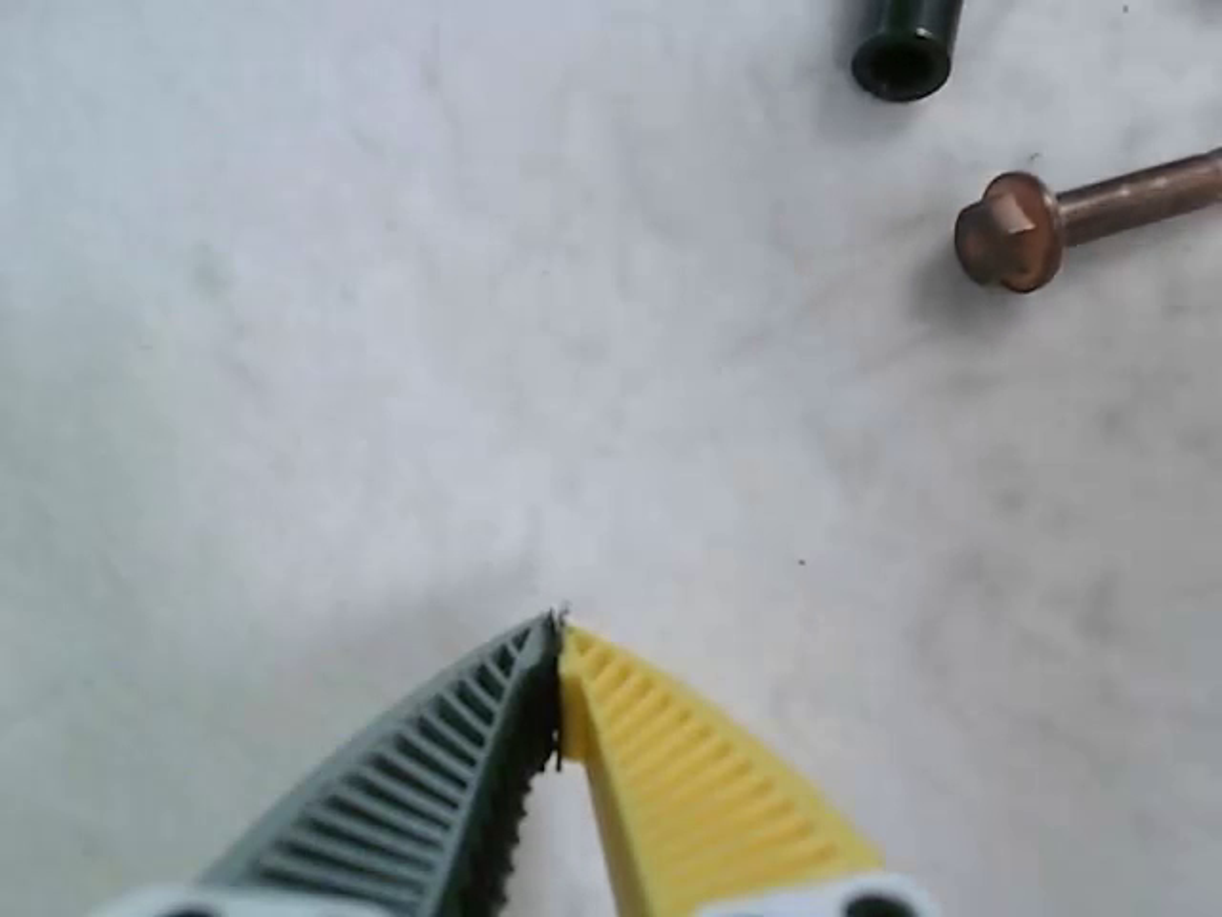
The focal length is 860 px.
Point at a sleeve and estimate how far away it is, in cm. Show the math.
Pixel: (904, 41)
Edges: (856, 51), (951, 51)
Apparent span = 951 - 856 = 95 px
True span ≈ 1.7 cm
Depth = focal length * true span / apparent span = 860 * 1.7 / 95 = 15.4 cm
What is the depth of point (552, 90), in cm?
17.3
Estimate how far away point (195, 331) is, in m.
0.16
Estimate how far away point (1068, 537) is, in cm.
14.7
